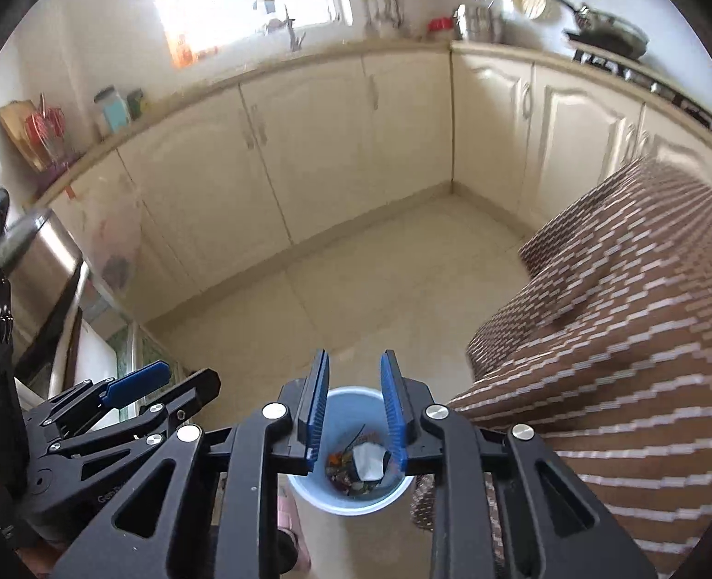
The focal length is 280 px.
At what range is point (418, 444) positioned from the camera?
2.61 inches

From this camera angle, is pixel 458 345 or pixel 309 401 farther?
pixel 458 345

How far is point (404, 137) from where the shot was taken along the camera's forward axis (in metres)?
1.04

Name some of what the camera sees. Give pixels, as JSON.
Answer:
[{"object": "steel appliance", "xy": [36, 268]}]

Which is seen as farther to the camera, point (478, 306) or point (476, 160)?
point (476, 160)

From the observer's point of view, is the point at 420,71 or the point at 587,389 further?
the point at 420,71

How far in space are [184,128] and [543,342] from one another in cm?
95.5

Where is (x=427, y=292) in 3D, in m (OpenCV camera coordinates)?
(0.251, 0.012, 0.978)

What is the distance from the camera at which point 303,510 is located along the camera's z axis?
560mm

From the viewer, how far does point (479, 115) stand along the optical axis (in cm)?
93.8

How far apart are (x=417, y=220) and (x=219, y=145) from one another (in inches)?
34.88

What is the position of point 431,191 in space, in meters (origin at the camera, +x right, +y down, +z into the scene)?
(0.374, -0.482, 1.313)

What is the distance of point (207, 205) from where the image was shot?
84.1 cm

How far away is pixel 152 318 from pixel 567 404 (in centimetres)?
130.3

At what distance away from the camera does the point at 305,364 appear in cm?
86.0

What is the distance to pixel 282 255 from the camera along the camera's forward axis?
1.13 m

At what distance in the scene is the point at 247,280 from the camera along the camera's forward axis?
112.4cm

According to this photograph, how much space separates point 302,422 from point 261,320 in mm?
986
